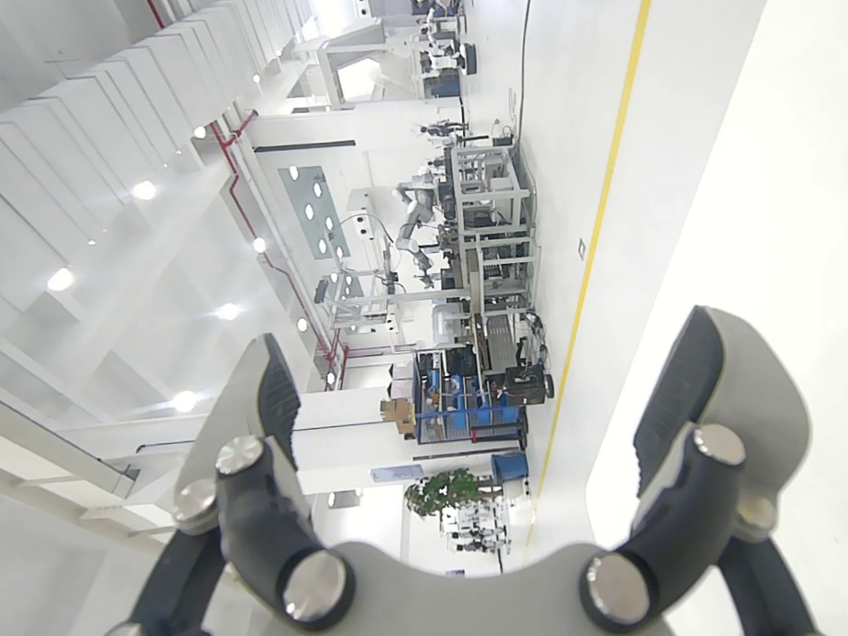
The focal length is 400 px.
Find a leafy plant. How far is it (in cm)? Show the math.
Location: (453, 487)
Opposite edges: (407, 503), (478, 479)
Size in pixels = sqrt((478 - 407)^2 + (503 - 479)^2) = 75 px
Actual size: about 113.6 cm
Distance = focal length * actual size / size in pixels = 400 * 113.6 / 75 = 605.9 cm
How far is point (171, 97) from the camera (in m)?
3.54
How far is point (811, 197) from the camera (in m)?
0.26
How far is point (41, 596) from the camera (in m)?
3.77
